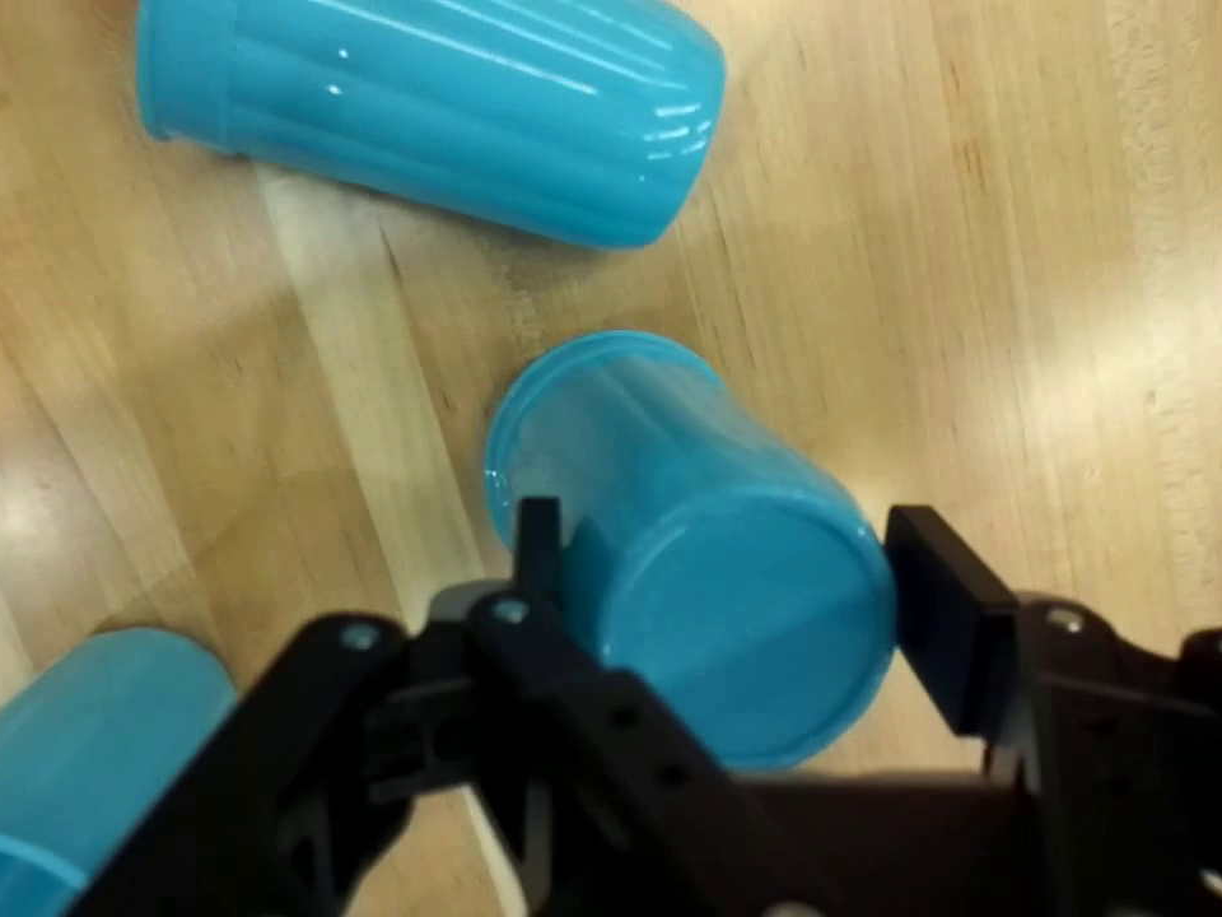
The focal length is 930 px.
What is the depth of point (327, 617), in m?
0.115
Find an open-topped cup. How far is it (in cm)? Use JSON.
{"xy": [41, 752], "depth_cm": 17.8}
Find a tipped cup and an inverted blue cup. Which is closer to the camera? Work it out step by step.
Tipped cup: pixel (437, 115), depth ≈ 20.0 cm
Inverted blue cup: pixel (754, 637), depth ≈ 14.7 cm
Compare the depths: 14.7 < 20.0
Closer to the camera: inverted blue cup
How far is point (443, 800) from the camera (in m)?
0.289
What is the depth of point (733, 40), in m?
0.264
